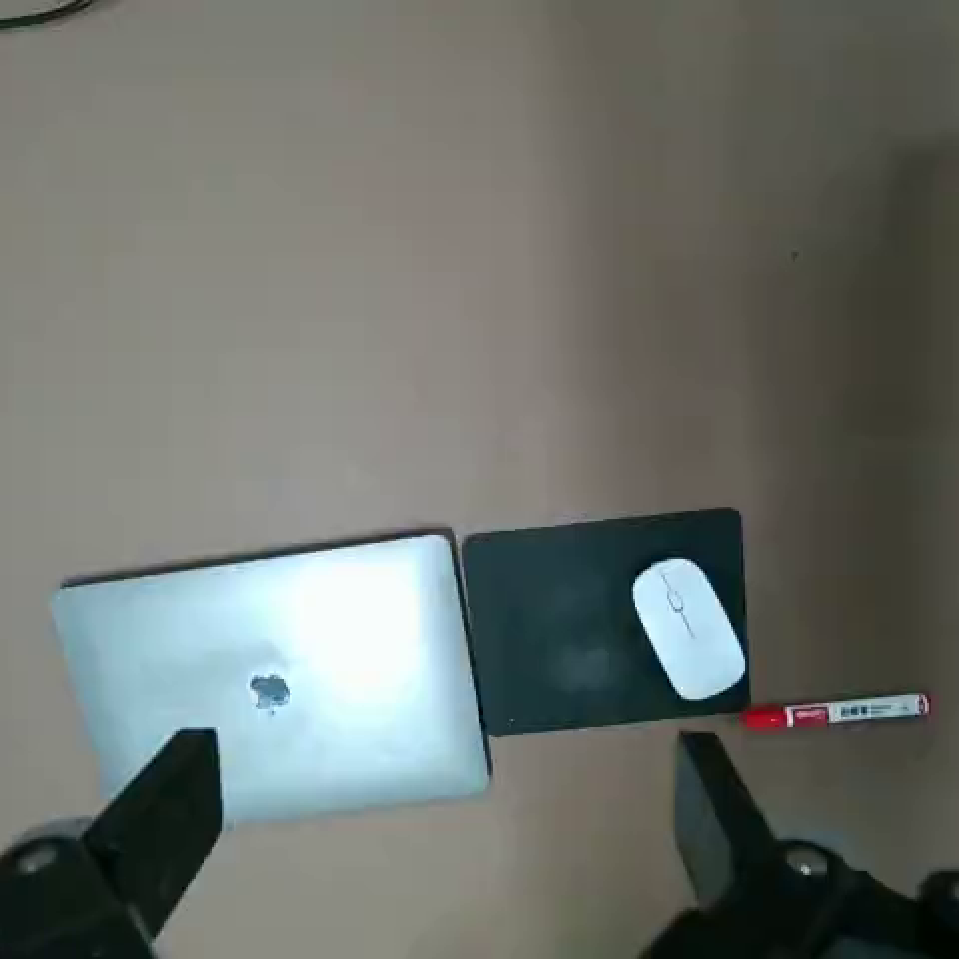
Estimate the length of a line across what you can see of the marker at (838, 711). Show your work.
Real size ≈ 14.5 cm
Endpoints: (742, 720), (929, 704)
Apparent size = √((929 − 742)² + (720 − 704)²) = 188 px
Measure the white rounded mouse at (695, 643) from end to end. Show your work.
Real size ≈ 11.0 cm
Endpoints: (658, 564), (719, 692)
Apparent size = √((719 − 658)² + (692 − 564)²) = 142 px
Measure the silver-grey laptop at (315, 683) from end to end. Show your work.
Real size ≈ 30.1 cm
Endpoints: (84, 717), (468, 662)
Apparent size = √((468 − 84)² + (717 − 662)²) = 388 px
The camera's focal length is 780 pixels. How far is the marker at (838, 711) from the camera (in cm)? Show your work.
Depth = focal length × real size / apparent size = 780 × 14.5 / 188 = 60.2 cm
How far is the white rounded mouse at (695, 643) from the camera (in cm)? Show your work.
Depth = focal length × real size / apparent size = 780 × 11.0 / 142 = 60.4 cm
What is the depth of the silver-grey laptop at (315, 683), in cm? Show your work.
Depth = focal length × real size / apparent size = 780 × 30.1 / 388 = 60.5 cm
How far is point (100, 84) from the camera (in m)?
0.517
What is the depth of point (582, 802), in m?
0.616
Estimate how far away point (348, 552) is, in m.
0.568
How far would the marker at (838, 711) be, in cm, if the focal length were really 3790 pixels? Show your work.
Depth = focal length × real size / apparent size = 3790 × 14.5 / 188 = 292.3 cm
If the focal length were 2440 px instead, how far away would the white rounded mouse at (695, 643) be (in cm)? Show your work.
Depth = focal length × real size / apparent size = 2440 × 11.0 / 142 = 189.0 cm
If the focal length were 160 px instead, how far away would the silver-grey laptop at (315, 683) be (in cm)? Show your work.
Depth = focal length × real size / apparent size = 160 × 30.1 / 388 = 12.4 cm
